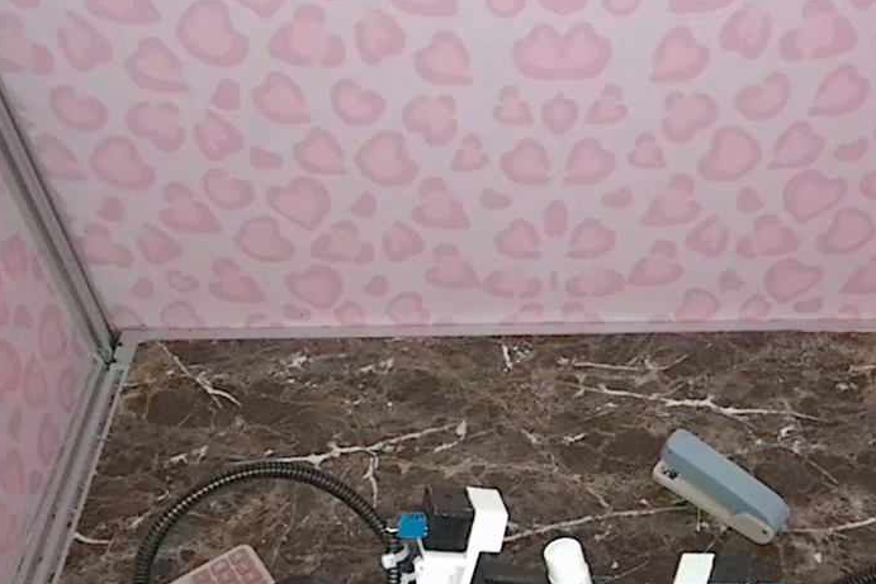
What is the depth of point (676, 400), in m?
1.160
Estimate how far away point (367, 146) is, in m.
1.064
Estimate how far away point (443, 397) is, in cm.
117.0
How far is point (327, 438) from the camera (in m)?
1.127
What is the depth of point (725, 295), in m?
1.237
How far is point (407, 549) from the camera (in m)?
0.565
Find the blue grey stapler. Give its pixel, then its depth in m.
(699, 473), 1.026 m
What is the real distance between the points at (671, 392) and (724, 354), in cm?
9.8
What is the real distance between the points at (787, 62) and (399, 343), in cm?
56.6
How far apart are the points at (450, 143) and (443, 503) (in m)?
0.613
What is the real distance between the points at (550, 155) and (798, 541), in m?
0.511
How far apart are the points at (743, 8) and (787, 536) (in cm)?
55.1
